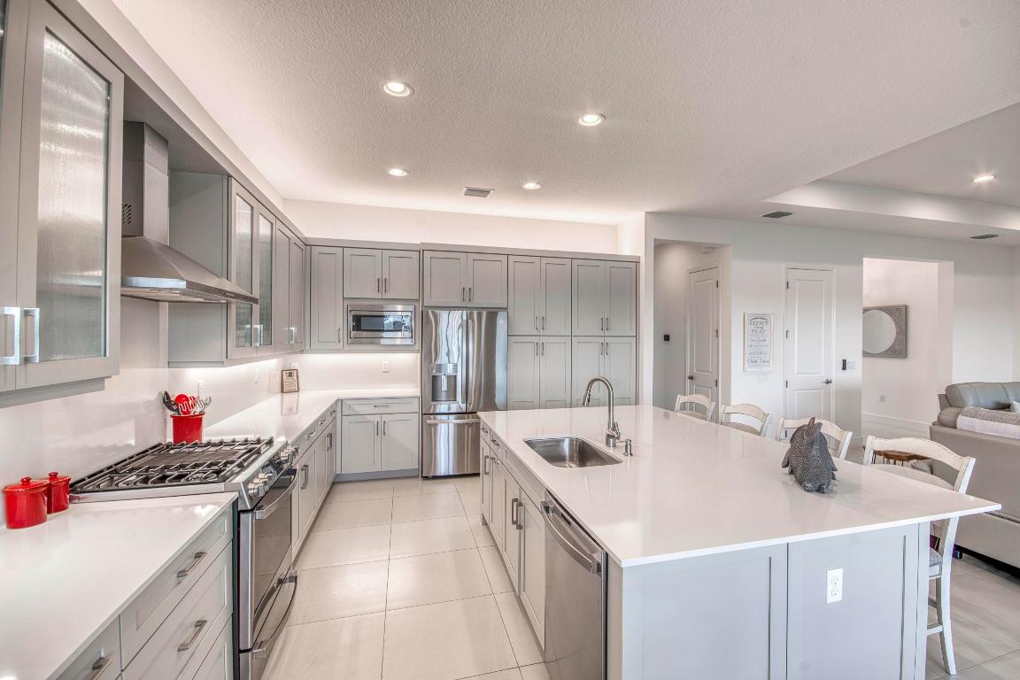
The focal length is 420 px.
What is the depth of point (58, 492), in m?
1.436
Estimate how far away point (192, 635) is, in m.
1.292
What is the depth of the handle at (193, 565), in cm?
129.9
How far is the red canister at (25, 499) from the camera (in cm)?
141.9
